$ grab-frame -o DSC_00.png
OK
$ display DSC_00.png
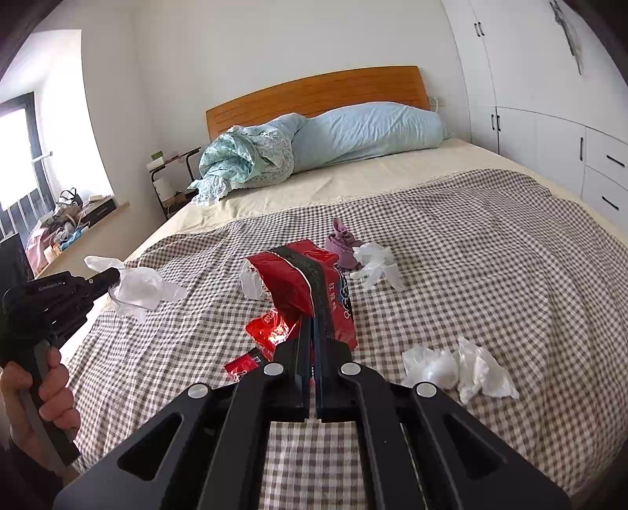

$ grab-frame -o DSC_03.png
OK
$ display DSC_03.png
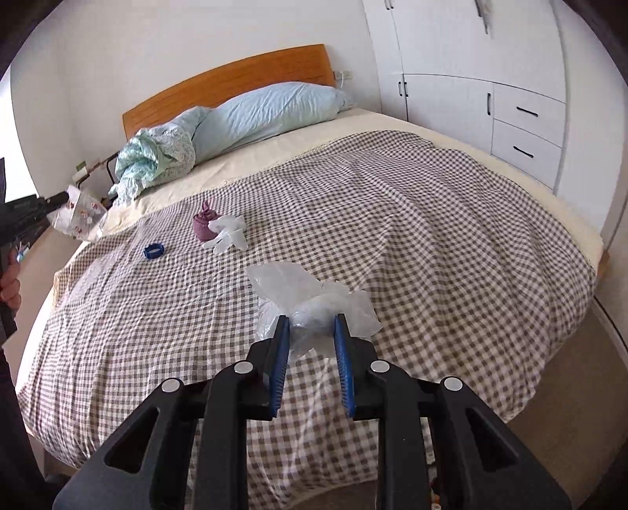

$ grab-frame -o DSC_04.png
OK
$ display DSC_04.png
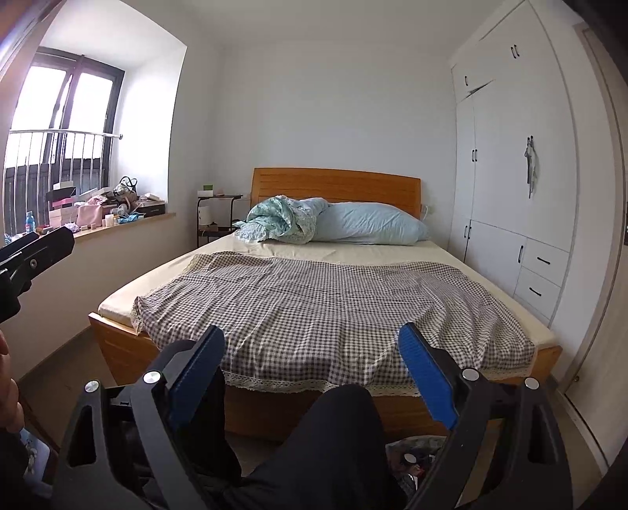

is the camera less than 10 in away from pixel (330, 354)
No

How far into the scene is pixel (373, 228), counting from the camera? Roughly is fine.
67 in

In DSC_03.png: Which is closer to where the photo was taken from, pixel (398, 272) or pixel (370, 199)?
Pixel (398, 272)

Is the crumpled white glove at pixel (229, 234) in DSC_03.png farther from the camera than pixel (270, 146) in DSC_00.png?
No

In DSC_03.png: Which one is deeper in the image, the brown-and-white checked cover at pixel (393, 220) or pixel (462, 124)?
Pixel (462, 124)

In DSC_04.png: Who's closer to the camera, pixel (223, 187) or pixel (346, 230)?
Pixel (346, 230)

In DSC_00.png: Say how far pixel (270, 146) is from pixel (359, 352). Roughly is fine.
37 in

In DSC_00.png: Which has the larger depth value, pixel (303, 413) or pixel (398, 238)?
Pixel (398, 238)

